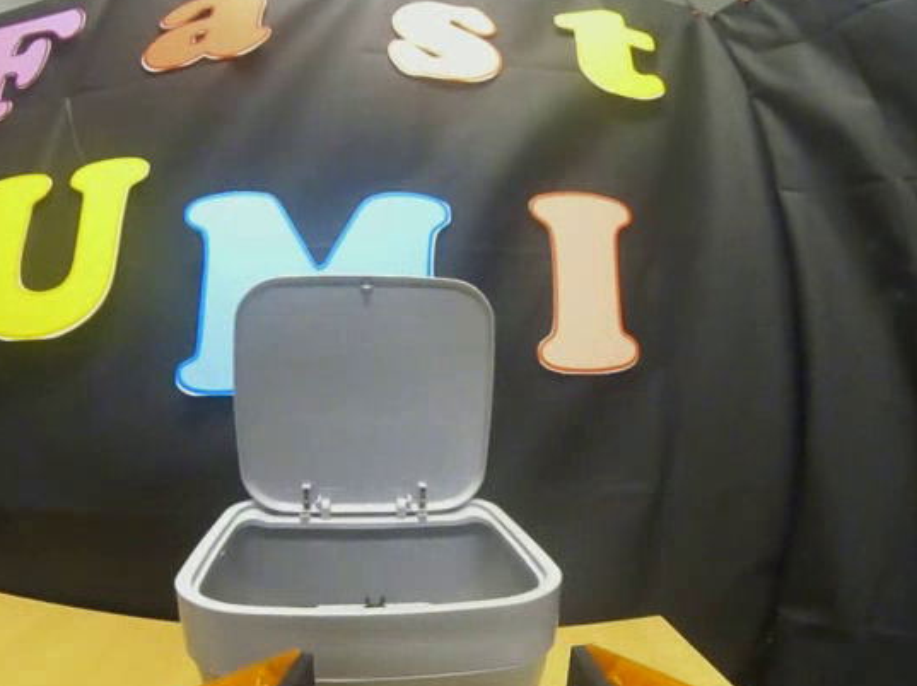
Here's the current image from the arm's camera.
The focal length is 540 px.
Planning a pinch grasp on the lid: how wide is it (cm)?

It's about 19.8 cm across.

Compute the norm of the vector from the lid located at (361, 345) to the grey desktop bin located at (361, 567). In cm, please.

It's about 19.9 cm.

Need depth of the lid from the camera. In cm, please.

The depth is 39.4 cm.

